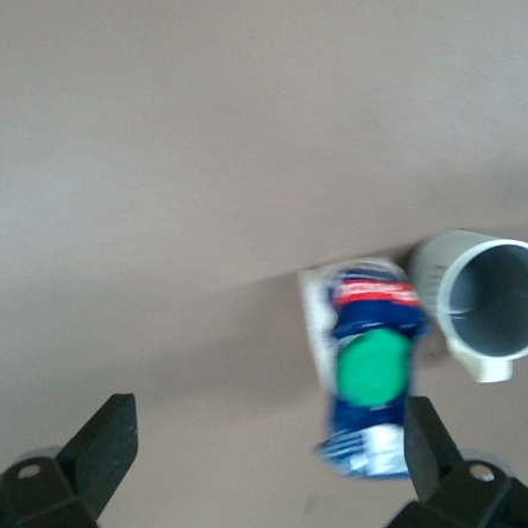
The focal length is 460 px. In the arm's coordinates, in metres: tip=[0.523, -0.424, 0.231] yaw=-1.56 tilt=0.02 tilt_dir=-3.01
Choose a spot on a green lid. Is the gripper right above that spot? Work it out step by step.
Green lid: at (371, 380)
Going straight down, the gripper lands at: (286, 295)
Offset right in the image ≈ 0.043 m
Offset up in the image ≈ -0.001 m
Image right, in the arm's axes = (cos(yaw), sin(yaw)) = (cos(-1.56), sin(-1.56)) = (0.011, -1.000)
Image up, in the arm's axes = (-sin(yaw), cos(yaw)) = (1.000, 0.011)
Move = offset right * image right + offset up * image up = 0.043 * (0.011, -1.000) + (-0.001) * (1.000, 0.011) = (-0.001, -0.043) m
New position = tip + move = (0.523, -0.424) + (-0.001, -0.043) = (0.522, -0.467) m
Length of the move = sqrt((-0.001)^2 + (-0.043)^2) = 0.043 m
Lined up (within 0.02 m)? 0.043 >= 0.02, so no
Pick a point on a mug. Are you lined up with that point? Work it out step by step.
Mug: at (492, 302)
Going straight down, the gripper lands at: (286, 295)
Offset right in the image ≈ 0.172 m
Offset up in the image ≈ -0.006 m
Image right, in the arm's axes = (cos(yaw), sin(yaw)) = (cos(-1.56), sin(-1.56)) = (0.011, -1.000)
Image up, in the arm's axes = (-sin(yaw), cos(yaw)) = (1.000, 0.011)
Move = offset right * image right + offset up * image up = 0.172 * (0.011, -1.000) + (-0.006) * (1.000, 0.011) = (-0.004, -0.172) m
New position = tip + move = (0.523, -0.424) + (-0.004, -0.172) = (0.519, -0.596) m
Length of the move = sqrt((-0.004)^2 + (-0.172)^2) = 0.172 m
Lined up (within 0.02 m)? 0.172 >= 0.02, so no
